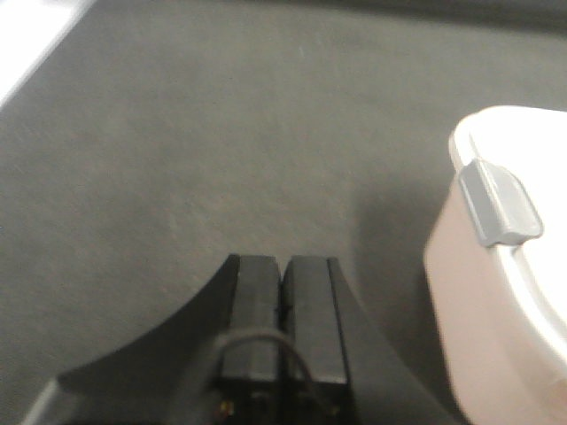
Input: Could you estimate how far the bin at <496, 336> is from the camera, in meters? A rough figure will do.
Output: About 0.27 m
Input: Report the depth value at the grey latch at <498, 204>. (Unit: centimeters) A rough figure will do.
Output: About 26 cm
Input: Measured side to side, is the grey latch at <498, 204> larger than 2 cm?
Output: Yes
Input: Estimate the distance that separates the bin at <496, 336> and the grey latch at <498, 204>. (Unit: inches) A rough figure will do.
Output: About 3 in
